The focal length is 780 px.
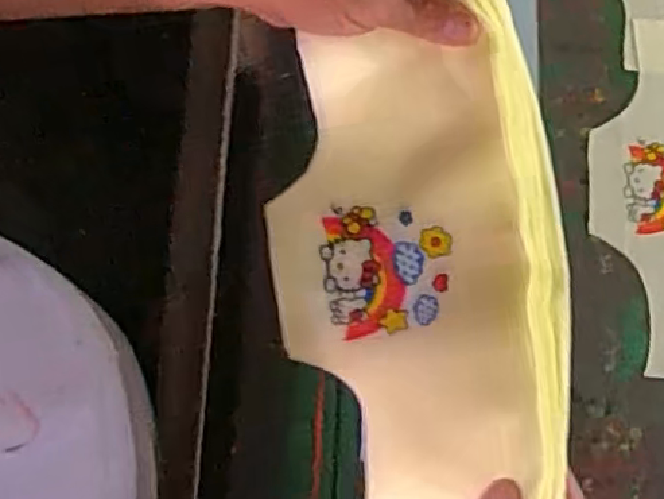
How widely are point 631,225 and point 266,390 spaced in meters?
0.321

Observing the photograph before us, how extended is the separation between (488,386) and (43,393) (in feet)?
0.792

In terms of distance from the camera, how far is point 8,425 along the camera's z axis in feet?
1.235

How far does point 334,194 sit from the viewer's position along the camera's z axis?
47.1 centimetres

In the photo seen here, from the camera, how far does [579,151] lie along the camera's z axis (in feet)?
2.111

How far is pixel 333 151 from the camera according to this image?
0.466 meters

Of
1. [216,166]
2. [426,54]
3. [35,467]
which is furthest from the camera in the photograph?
[216,166]

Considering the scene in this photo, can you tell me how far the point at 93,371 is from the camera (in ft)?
1.572

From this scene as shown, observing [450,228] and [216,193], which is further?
[216,193]

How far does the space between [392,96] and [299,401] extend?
27.0 centimetres

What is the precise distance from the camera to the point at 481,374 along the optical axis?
1.459ft

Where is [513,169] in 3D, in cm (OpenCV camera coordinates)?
(10.2, -4.5, 43.7)

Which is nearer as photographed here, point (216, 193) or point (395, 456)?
point (395, 456)

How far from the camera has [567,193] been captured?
637mm

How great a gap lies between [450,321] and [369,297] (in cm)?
5.1

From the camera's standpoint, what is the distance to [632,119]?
649 mm

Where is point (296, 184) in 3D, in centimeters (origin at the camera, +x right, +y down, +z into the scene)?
(-2.1, -4.0, 47.4)

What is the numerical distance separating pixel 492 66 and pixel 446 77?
0.085 ft

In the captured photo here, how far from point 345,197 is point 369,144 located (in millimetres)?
35

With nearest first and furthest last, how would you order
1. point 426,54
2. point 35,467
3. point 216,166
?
point 35,467 < point 426,54 < point 216,166

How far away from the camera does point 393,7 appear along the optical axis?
0.425 metres

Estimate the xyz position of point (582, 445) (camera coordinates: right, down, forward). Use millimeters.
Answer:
(189, 147, 593)

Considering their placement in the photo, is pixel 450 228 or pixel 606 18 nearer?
pixel 450 228
